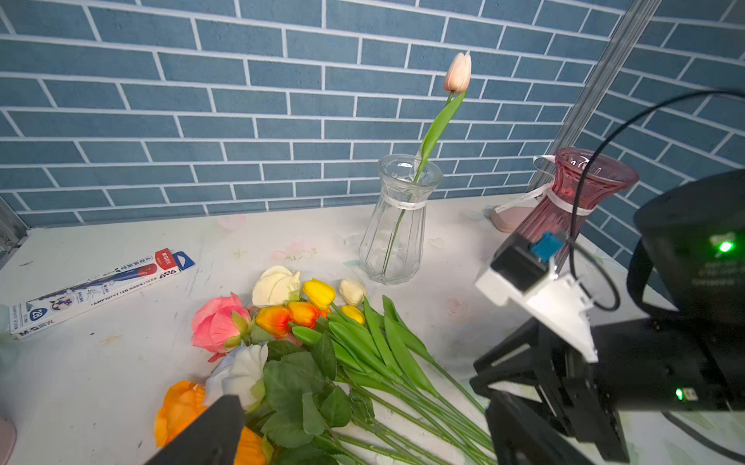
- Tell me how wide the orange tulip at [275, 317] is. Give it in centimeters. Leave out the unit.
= 4.1
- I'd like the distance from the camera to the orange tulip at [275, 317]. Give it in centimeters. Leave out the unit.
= 30.7
